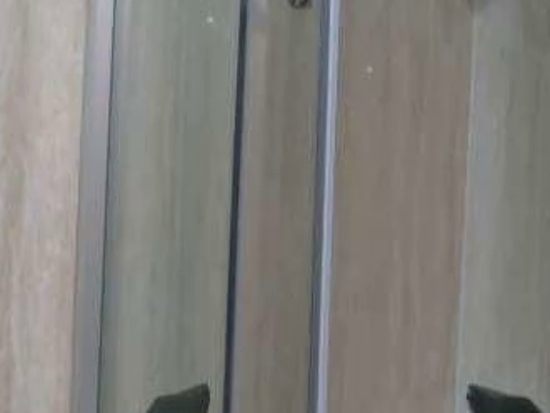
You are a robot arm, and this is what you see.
Prompt: How far back from the lens is the surface at (175, 80)?
Response: About 83.5 centimeters from the camera.

Prompt: Depth of the surface at (392, 353) from the viewer?
Response: Looks like 111.7 centimeters.

Prompt: Give me the range from the camera to the surface at (465, 119).
Response: Depth: 123.4 centimeters.

Prompt: I need the actual distance from the surface at (175, 80) to the surface at (392, 353), not the on-screen one.
Response: I get 60.9 centimeters.

Prompt: Which is the far one, the surface at (189, 49) or the surface at (404, 194)?
Response: The surface at (404, 194), I'd say.

Prompt: what is distance of the surface at (45, 102) to the camera
Response: The surface at (45, 102) sits about 75.1 centimeters away.

Prompt: does the surface at (209, 125) sit further than 200 centimeters away from the lens
Return a boolean.
Response: False

